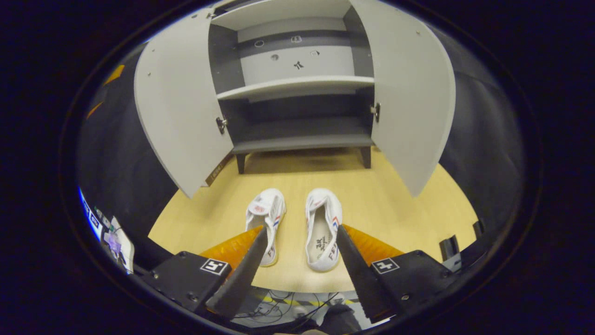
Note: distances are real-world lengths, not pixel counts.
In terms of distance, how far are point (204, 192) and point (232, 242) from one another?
0.47 metres

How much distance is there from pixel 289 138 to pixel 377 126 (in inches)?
10.86

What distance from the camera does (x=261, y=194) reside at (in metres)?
0.37

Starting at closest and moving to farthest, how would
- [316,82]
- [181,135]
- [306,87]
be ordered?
[181,135] → [316,82] → [306,87]

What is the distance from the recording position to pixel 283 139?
46.9cm

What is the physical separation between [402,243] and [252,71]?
0.87 m

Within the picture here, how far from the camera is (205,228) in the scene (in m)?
0.34

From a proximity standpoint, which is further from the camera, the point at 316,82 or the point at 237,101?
the point at 237,101

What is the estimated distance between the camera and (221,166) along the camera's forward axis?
0.58 meters

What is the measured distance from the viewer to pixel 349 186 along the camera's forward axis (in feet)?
1.40

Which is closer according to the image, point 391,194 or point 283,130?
point 391,194

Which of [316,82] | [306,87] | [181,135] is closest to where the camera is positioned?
[181,135]

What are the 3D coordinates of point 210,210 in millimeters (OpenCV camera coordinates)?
(-282, 141, 397)

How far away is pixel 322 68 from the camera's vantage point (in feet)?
1.58

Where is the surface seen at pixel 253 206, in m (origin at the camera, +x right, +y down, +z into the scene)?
(-0.098, 0.085, 0.299)

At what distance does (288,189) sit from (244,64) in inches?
25.49

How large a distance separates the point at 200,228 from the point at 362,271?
0.45 meters

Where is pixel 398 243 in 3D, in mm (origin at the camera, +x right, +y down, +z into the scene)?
(231, 191, 250)

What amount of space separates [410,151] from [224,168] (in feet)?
2.13

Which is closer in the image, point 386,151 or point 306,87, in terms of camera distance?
point 386,151

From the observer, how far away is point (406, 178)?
0.833ft

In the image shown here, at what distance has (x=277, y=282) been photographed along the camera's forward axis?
0.22m

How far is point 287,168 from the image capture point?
535 millimetres
